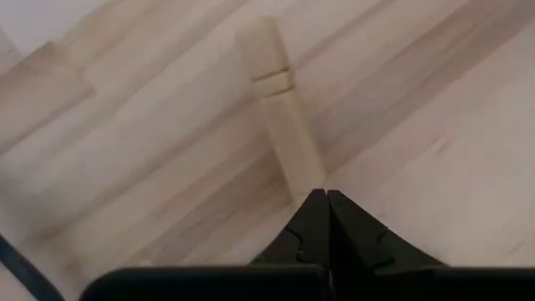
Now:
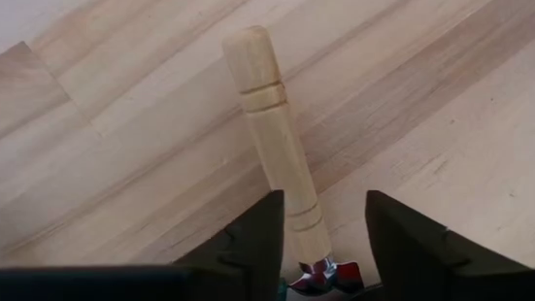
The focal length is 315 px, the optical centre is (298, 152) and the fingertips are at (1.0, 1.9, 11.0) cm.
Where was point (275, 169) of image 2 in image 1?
[287, 151]
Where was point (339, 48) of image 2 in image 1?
[343, 35]
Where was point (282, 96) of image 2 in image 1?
[291, 82]
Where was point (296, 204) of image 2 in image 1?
[308, 186]
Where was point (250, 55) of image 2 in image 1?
[260, 44]
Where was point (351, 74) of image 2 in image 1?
[356, 59]
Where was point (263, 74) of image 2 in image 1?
[273, 61]
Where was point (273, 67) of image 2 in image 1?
[282, 55]
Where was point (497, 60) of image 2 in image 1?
[494, 44]
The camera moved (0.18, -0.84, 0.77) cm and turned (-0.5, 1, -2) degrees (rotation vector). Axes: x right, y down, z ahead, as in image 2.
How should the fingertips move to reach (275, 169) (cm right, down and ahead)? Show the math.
In image 1: (287, 151)
Lens distortion: small
Corrected for the turn = (287, 151) rotated by (0.5, -1, 2) degrees = (282, 148)
Shift in y = 148 - 169 = -21 px
Pixels from centre = 148 - 152 = -4 px
Depth = (focal length * move down - pixels from centre * move ahead) / shift = (315 * (-0.84) - (-4) * 0.77) / (-21) = (-264.6 - (-3.08)) / (-21) = -261.52 / (-21) = 12.5 cm
Right of the camera = (x - centre x) * depth / focal length = (275 - 298) * 12.5 / 315 = -0.9 cm
Down from the camera = (y - centre y) * depth / focal length = (169 - 152) * 12.5 / 315 = 0.7 cm
Offset = (right, down, depth) - fingertips = (-0.9, 0.7, 12.5) - (1.0, 1.9, 11.0) = (-1.9, -1.2, 1.5) cm
If I closed now, would that point be between the fingertips? no
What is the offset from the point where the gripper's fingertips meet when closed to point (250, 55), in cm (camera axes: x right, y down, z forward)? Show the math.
In image 1: (260, 44)
Lens distortion: small
Corrected for the turn = (260, 44) rotated by (0.5, -1, 2) degrees = (258, 39)
Shift in y = 39 - 55 = -16 px
Pixels from centre = 39 - 152 = -113 px
Depth = (focal length * move down - pixels from centre * move ahead) / shift = (315 * (-0.84) - (-113) * 0.77) / (-16) = (-264.6 - (-87.01)) / (-16) = -177.59 / (-16) = 11.1 cm
Right of the camera = (x - centre x) * depth / focal length = (250 - 298) * 11.1 / 315 = -1.7 cm
Down from the camera = (y - centre y) * depth / focal length = (55 - 152) * 11.1 / 315 = -3.4 cm
Offset = (right, down, depth) - fingertips = (-1.7, -3.4, 11.1) - (1.0, 1.9, 11.0) = (-2.7, -5.3, 0.1) cm
If I closed now, would that point be between the fingertips? no
